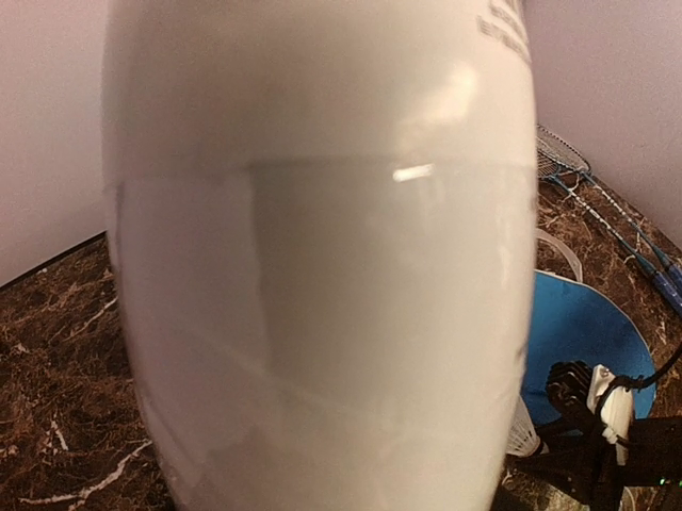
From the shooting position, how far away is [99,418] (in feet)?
0.97

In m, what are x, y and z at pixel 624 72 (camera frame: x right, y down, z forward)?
(0.601, -0.377, 0.514)

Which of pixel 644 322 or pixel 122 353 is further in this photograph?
pixel 644 322

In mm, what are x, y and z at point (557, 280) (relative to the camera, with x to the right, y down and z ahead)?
(291, 30, 410)

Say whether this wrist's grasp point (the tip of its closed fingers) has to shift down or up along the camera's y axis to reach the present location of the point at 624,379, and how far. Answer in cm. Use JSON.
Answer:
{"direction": "down", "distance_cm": 3.4}

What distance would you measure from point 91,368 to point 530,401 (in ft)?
1.52

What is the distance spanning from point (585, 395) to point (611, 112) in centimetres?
71.0

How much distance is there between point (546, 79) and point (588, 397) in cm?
78.3

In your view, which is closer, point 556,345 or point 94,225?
point 556,345

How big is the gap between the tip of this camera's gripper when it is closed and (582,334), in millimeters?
408

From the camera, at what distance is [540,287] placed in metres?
0.40

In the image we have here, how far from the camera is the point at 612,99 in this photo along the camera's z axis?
1.866 ft

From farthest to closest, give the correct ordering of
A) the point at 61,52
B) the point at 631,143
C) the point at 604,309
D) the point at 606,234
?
the point at 631,143 > the point at 606,234 > the point at 604,309 > the point at 61,52

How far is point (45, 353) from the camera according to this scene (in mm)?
331

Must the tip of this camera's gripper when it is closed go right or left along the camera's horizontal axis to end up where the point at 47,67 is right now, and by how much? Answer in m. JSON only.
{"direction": "left", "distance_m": 0.330}

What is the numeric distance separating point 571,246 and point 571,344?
0.622 ft

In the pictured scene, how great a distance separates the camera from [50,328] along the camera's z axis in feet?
1.16

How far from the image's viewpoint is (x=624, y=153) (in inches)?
23.46

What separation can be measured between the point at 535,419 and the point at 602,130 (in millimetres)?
676

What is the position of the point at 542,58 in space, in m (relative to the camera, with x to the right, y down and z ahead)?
(0.489, -0.461, 0.663)

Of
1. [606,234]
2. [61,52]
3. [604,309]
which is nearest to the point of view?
[61,52]

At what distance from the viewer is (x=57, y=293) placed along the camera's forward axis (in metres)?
0.39

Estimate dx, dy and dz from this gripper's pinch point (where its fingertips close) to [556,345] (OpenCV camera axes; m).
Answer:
(0.257, 0.048, 0.267)

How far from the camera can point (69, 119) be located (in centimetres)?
35.1

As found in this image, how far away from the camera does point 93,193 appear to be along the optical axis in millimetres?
433

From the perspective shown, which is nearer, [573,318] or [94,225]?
[573,318]

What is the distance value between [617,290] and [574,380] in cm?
34.8
